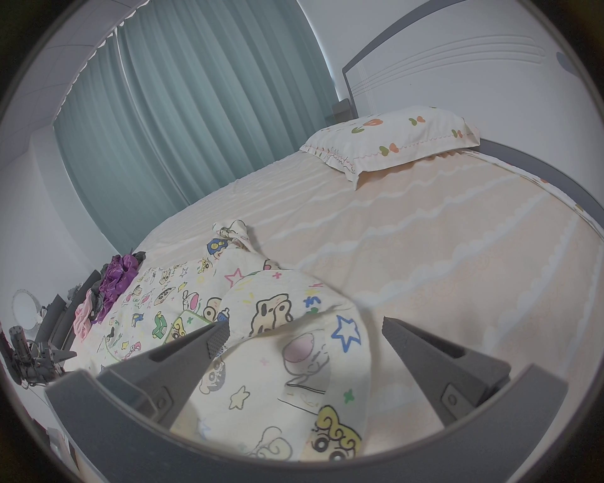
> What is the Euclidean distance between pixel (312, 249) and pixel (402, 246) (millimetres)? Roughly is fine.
106 millimetres
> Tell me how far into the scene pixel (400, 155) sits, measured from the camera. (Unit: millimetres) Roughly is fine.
279 millimetres
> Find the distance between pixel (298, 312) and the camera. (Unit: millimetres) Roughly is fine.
108 millimetres
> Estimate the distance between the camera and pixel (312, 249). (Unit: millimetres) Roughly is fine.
204 millimetres
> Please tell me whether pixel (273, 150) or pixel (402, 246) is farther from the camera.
pixel (273, 150)
